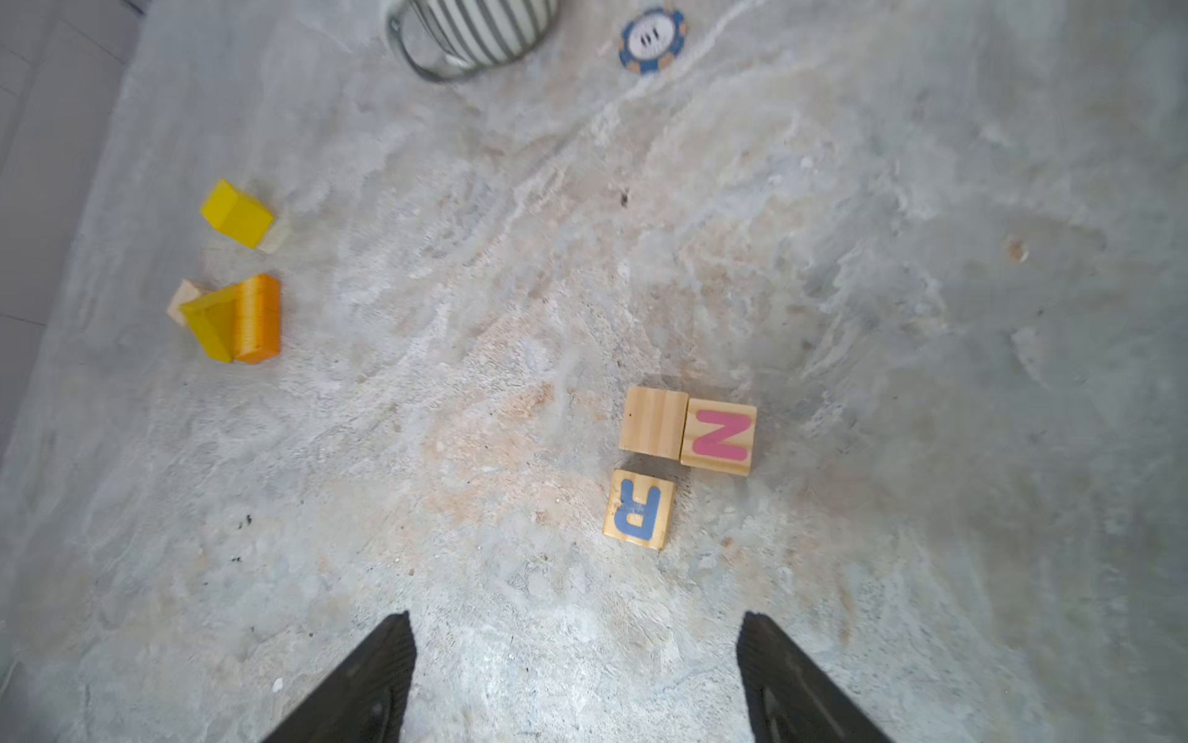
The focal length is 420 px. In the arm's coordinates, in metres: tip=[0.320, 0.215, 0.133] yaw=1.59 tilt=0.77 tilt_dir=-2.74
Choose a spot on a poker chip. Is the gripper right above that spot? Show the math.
Poker chip: pixel (649, 42)
Going straight down, the gripper lands at: (650, 568)
Gap right in the picture: about 0.015 m
Gap up in the picture: about 0.282 m
Picture right, in the arm's axes = (cos(yaw), sin(yaw)) = (cos(1.59), sin(1.59)) = (-0.019, 1.000)
Picture up, in the arm's axes = (-sin(yaw), cos(yaw)) = (-1.000, -0.019)
Move = gap right * picture right + gap up * picture up = 0.015 * (-0.019, 1.000) + 0.282 * (-1.000, -0.019) = (-0.282, 0.010) m
New position = tip + move = (0.320, 0.215) + (-0.282, 0.010) = (0.038, 0.225) m
Distance to move = sqrt((-0.282)^2 + 0.010^2) = 0.282 m
Lined up (within 0.02 m)? 0.282 >= 0.02, so no
